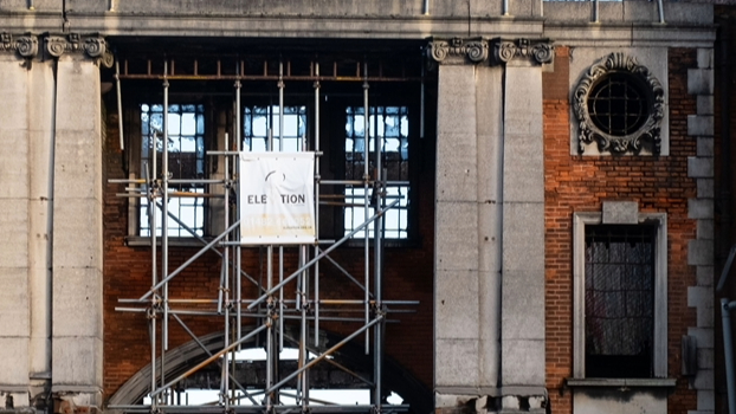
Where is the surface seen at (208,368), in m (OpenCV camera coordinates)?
(-2.43, 2.47, 25.33)

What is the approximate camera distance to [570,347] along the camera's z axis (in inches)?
857

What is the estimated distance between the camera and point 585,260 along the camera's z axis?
22155 mm

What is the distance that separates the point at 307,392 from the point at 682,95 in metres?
6.29

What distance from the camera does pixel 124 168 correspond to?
23360mm

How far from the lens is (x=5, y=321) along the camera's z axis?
21.1 metres

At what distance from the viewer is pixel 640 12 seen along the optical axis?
22.3 meters

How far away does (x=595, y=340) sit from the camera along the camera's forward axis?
2216 cm

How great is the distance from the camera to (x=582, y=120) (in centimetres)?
2211

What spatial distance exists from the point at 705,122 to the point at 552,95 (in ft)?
6.70

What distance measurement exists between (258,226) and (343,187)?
1.82 meters

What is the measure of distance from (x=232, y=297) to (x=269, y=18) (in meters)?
3.93

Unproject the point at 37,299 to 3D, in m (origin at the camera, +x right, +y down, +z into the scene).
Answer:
(-4.24, 1.19, 21.18)

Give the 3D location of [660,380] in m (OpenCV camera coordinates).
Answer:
(3.77, 2.24, 21.67)

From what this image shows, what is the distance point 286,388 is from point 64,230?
4.80 meters

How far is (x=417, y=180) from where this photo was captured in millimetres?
23710

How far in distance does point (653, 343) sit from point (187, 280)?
6411 mm

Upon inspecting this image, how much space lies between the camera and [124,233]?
76.0 ft
